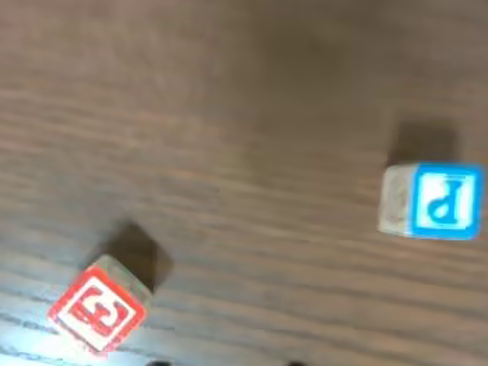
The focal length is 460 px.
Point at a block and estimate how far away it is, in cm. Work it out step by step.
Pixel: (432, 190)
Endpoints: (429, 237), (433, 163)
Size in the image = √((433 − 429)² + (237 − 163)²) = 74 px
Actual size ≈ 3.0 cm
Depth = focal length × actual size ÷ size in the image = 460 × 3.0 ÷ 74 = 18.6 cm
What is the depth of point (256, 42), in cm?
20.7
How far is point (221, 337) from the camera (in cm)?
21.7
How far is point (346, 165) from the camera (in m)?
0.214
